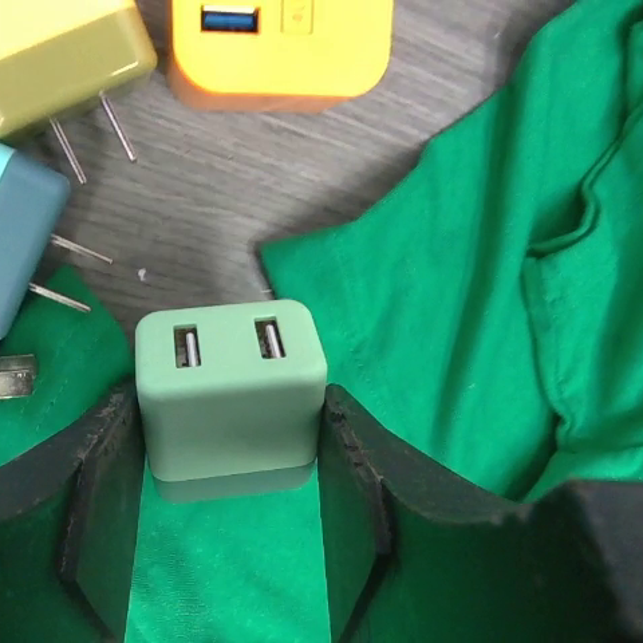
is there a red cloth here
No.

Locate a yellow plug with one point.
(31, 54)

